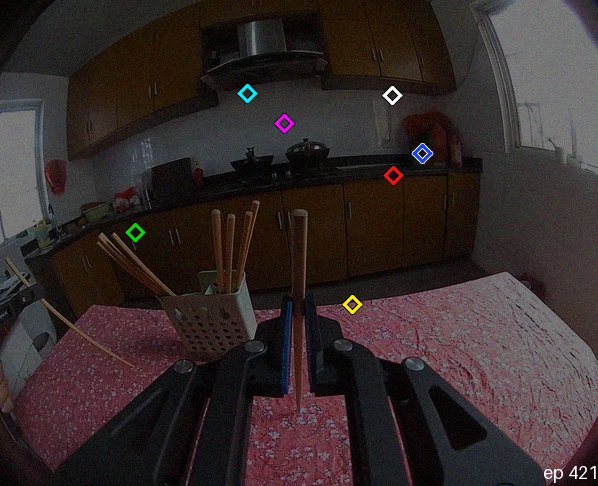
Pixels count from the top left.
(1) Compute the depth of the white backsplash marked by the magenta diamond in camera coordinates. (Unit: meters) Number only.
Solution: 1.74
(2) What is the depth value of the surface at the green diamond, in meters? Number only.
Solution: 1.41
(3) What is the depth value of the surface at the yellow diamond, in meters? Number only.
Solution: 0.46
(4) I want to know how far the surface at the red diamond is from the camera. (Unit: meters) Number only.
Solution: 1.36
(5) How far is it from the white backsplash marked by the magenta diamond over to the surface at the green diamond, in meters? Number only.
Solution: 1.46
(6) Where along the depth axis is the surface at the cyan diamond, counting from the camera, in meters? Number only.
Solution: 1.63
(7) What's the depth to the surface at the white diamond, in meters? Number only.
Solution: 1.65
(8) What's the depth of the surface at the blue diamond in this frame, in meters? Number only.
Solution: 1.64
